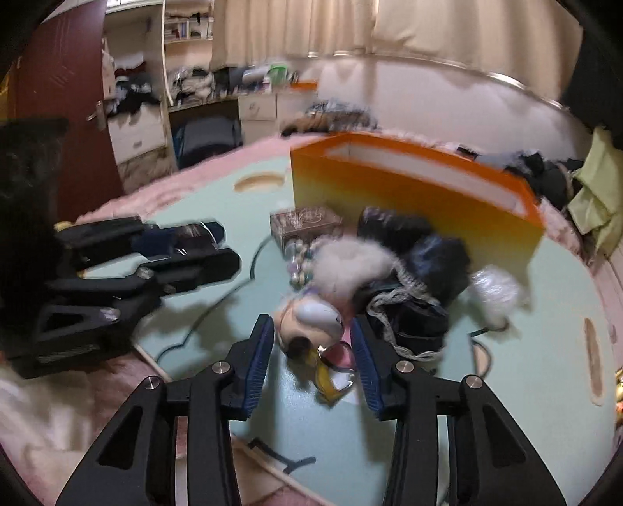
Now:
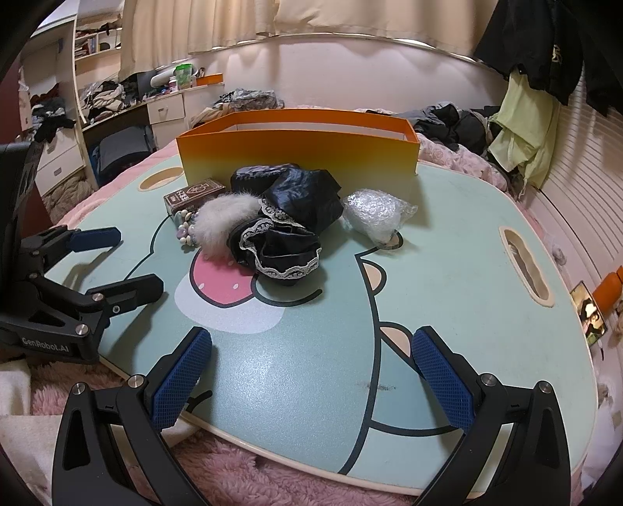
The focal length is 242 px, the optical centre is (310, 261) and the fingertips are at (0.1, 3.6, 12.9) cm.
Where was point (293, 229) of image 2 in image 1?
[430, 308]
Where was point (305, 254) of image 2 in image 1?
[438, 338]
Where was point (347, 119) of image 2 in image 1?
[465, 168]
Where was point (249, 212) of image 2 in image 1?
[380, 270]
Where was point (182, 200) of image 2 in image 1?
[295, 227]
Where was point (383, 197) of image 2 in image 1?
[505, 279]
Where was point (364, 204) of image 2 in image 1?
[489, 287]
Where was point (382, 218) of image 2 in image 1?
[502, 303]
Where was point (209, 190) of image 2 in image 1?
[326, 223]
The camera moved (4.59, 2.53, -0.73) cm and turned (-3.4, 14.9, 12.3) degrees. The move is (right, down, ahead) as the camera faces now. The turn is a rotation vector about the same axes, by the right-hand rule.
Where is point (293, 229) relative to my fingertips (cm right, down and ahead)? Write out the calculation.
Match in image 1: (430, 308)
Lens distortion: too large to triangulate
Depth ≈ 14.1 cm
Right of the camera = (x - centre x) * depth / focal length = (293 - 310) * 14.1 / 242 = -1.0 cm
Down from the camera = (y - centre y) * depth / focal length = (229 - 261) * 14.1 / 242 = -1.9 cm
Offset = (right, down, depth) - fingertips = (-1.0, -1.9, 14.1) - (0.1, 3.6, 12.9) = (-1.1, -5.5, 1.2) cm
Between the fingers? no
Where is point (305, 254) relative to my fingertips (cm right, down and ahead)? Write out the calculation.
Match in image 1: (438, 338)
Lens distortion: too large to triangulate
Depth ≈ 13.3 cm
Right of the camera = (x - centre x) * depth / focal length = (305 - 310) * 13.3 / 242 = -0.3 cm
Down from the camera = (y - centre y) * depth / focal length = (254 - 261) * 13.3 / 242 = -0.4 cm
Offset = (right, down, depth) - fingertips = (-0.3, -0.4, 13.3) - (0.1, 3.6, 12.9) = (-0.4, -4.0, 0.4) cm
Between the fingers? no
